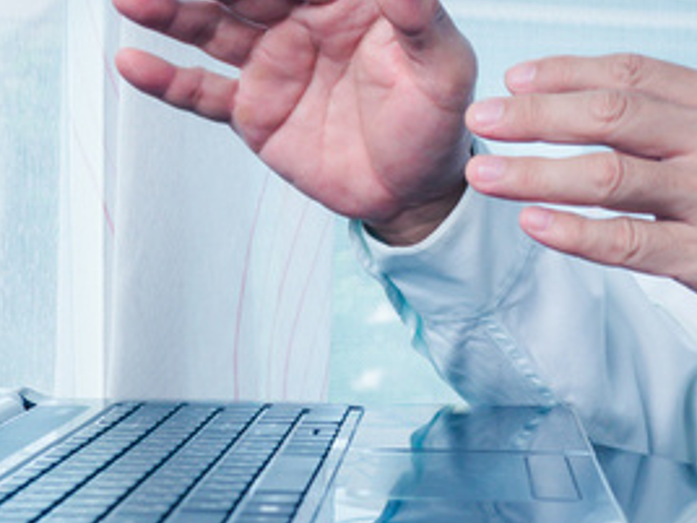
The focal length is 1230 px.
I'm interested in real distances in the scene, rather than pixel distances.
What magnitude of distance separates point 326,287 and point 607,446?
483 millimetres

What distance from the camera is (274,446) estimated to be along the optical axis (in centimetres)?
61

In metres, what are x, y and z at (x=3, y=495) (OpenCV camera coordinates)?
(-0.14, 0.09, 0.48)

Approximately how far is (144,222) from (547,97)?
63 cm

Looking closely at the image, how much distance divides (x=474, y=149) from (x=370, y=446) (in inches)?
8.7

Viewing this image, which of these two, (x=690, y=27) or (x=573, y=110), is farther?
(x=690, y=27)

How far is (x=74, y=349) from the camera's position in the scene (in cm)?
119

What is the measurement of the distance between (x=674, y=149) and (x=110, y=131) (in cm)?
70

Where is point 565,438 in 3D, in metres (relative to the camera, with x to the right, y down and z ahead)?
(0.11, 0.09, 0.64)

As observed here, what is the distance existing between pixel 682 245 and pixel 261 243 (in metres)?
0.67

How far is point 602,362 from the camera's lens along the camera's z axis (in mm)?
792

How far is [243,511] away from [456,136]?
1.01ft

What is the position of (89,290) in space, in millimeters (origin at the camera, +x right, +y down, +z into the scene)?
(-250, 28, 1192)

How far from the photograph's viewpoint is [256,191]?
119 centimetres

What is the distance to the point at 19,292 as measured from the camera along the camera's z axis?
1154mm

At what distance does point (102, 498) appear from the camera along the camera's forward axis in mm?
473

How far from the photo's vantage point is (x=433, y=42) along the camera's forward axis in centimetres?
65

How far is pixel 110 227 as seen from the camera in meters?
1.17

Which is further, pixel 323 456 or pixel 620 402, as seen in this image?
pixel 620 402

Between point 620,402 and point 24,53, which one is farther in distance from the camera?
point 24,53

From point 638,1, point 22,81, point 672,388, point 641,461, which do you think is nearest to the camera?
point 641,461

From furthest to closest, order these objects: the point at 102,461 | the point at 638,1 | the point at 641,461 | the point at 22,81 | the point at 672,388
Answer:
the point at 638,1, the point at 22,81, the point at 672,388, the point at 641,461, the point at 102,461

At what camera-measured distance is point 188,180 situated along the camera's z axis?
3.78ft
